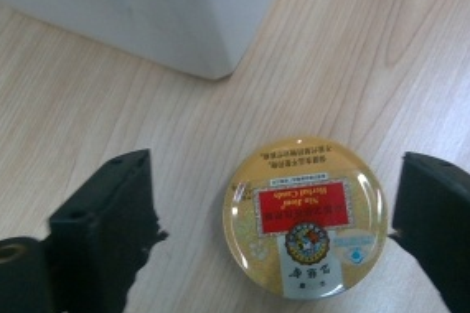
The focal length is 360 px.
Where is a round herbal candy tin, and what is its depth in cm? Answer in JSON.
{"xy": [304, 206], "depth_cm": 15.2}
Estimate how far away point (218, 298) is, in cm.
17.3
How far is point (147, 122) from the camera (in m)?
0.194
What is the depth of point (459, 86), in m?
0.176
